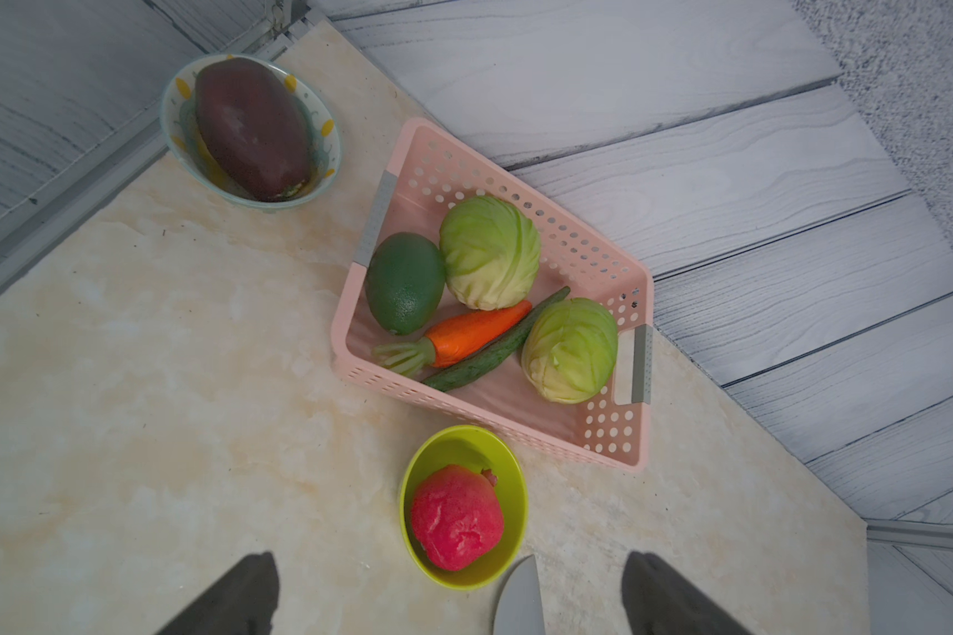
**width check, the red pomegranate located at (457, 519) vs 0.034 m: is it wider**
yep

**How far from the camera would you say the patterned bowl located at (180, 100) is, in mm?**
261 mm

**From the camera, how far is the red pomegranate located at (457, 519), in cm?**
25.7 cm

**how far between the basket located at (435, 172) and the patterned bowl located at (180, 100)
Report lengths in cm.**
19.7 cm

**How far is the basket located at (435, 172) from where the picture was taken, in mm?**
342 mm

